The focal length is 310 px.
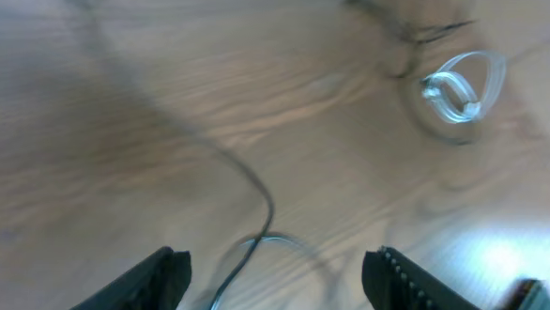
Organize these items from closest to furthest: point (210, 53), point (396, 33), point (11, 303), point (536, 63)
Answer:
point (11, 303), point (210, 53), point (396, 33), point (536, 63)

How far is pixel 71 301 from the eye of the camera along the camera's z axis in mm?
261

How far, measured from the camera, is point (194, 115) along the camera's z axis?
1.197ft

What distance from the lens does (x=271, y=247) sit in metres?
0.344

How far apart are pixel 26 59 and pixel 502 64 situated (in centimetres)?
88.1

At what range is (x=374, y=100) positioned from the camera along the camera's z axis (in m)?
0.489

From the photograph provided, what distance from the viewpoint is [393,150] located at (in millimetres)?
468

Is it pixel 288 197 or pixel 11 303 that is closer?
pixel 11 303

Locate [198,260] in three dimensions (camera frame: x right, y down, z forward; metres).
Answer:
(-0.078, 0.108, 0.311)

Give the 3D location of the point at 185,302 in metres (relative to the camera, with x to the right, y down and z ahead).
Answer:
(-0.087, 0.143, 0.293)

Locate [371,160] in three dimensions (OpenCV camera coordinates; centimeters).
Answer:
(14.1, 0.8, 44.4)

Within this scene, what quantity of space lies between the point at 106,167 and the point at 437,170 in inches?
18.59

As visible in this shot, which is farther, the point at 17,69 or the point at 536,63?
the point at 536,63

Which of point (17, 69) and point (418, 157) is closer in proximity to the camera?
point (17, 69)

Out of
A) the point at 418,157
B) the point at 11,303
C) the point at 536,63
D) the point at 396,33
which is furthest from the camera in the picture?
the point at 536,63

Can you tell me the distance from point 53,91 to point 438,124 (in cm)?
56.2

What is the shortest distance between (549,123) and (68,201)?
35.99 inches

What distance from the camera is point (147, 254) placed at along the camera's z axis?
0.295 meters

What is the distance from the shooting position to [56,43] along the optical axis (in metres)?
0.333

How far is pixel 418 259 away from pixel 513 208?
0.262m

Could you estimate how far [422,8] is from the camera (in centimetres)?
64.7

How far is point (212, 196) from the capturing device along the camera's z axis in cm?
33.9

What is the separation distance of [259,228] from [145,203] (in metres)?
0.124
